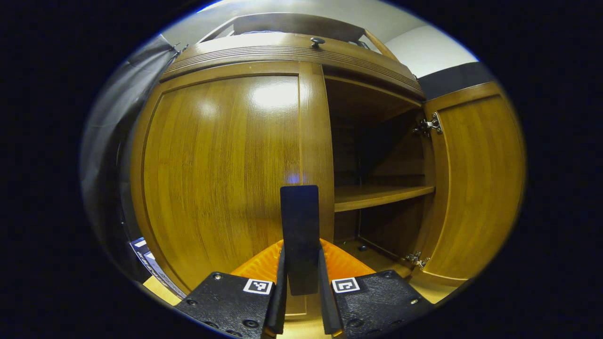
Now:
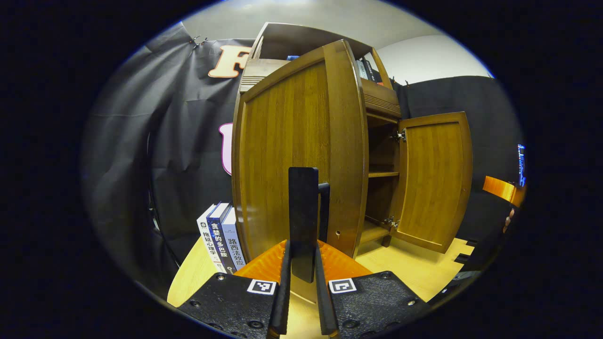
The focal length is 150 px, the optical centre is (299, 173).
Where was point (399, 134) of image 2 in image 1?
[429, 123]
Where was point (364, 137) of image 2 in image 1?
moved
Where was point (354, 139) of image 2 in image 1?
moved
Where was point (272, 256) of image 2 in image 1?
on the gripper
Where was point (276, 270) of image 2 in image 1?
on the gripper
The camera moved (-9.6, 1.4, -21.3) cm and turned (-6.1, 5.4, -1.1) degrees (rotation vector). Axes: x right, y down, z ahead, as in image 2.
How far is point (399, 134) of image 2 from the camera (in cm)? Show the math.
Same point in image 1: (429, 123)
Lens distortion: too large to triangulate
Depth by eye ~ 44.8 cm
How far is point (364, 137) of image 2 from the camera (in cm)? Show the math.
Same point in image 1: it moved, so can't triangulate
Depth by eye ~ 11.7 cm
